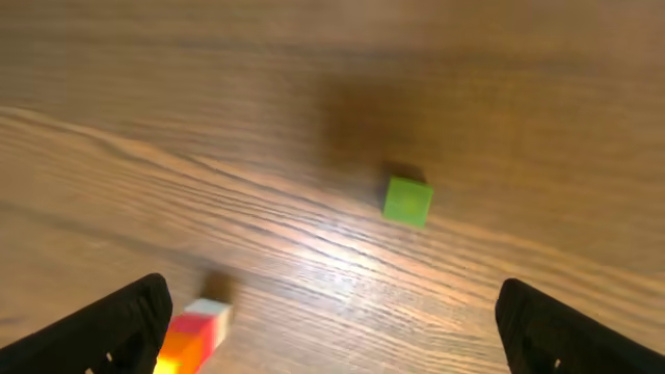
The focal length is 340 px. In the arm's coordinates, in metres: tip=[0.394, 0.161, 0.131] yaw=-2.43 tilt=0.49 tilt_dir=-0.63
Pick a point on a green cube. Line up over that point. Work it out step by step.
Green cube: at (406, 201)
Going straight down, the gripper lands at: (357, 230)
Error right in the image: about 0.032 m
Error up in the image: about 0.023 m
Image right, in the arm's axes = (cos(yaw), sin(yaw)) = (cos(-2.43), sin(-2.43)) = (-0.757, -0.653)
Image up, in the arm's axes = (-sin(yaw), cos(yaw)) = (0.653, -0.757)
Move = error right * image right + error up * image up = 0.032 * (-0.757, -0.653) + 0.023 * (0.653, -0.757) = (-0.009, -0.038) m
New position = tip + move = (0.394, 0.161) + (-0.009, -0.038) = (0.385, 0.123) m
Distance to move = sqrt((-0.009)^2 + (-0.038)^2) = 0.039 m
Already lined up (within 0.02 m)? 0.039 >= 0.02, so no
